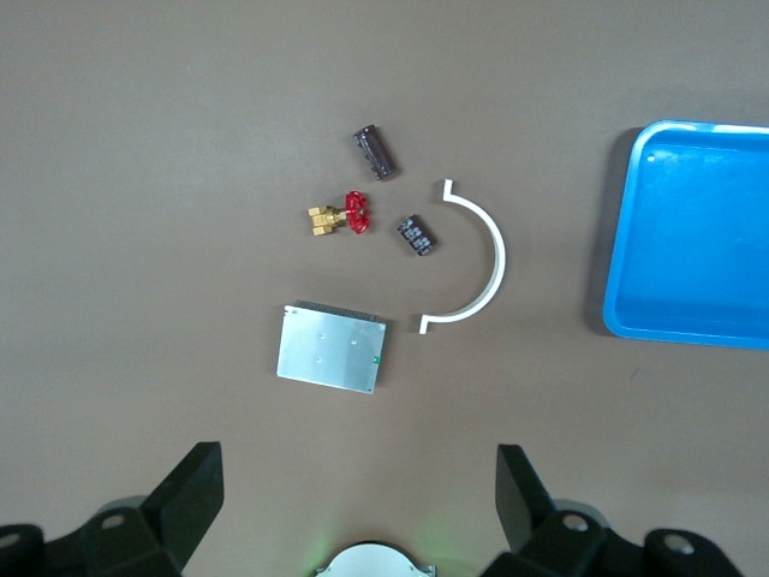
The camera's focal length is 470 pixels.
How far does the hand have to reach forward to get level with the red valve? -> 41.1 cm
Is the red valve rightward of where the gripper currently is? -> no
